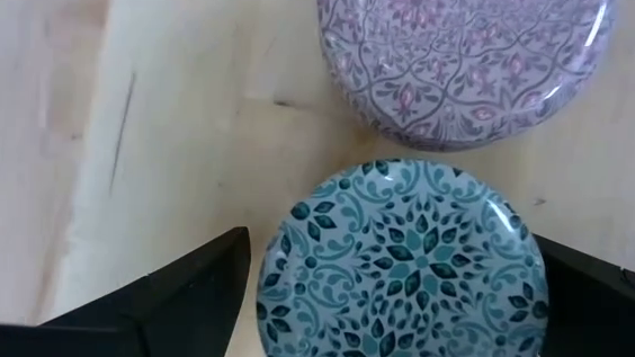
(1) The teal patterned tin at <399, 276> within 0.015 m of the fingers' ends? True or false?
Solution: false
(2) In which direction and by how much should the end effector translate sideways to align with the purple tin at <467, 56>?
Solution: 13 mm to the right
